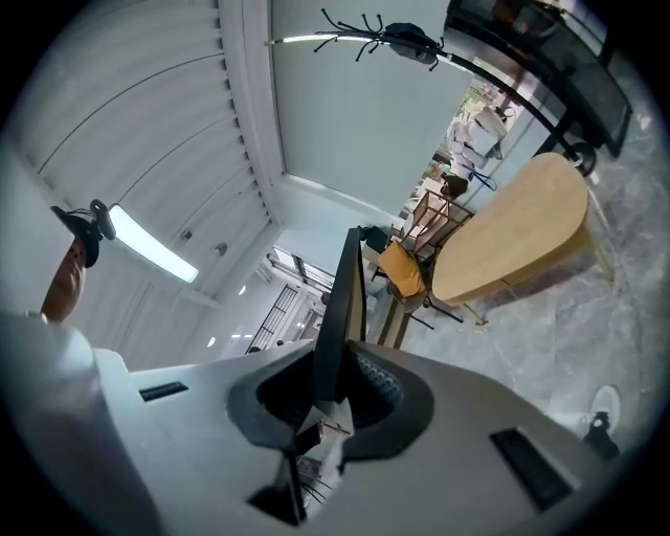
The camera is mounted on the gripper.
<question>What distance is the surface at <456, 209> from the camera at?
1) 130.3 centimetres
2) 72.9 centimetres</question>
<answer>1</answer>
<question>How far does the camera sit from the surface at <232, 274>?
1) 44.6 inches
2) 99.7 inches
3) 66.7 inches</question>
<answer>2</answer>
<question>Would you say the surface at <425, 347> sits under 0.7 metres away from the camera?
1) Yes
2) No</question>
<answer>2</answer>
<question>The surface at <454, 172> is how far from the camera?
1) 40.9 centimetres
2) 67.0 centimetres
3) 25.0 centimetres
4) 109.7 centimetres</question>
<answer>4</answer>
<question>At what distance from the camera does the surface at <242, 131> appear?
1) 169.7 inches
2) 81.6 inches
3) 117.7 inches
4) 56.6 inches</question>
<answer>4</answer>
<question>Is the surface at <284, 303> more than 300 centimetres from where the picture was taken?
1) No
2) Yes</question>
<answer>2</answer>
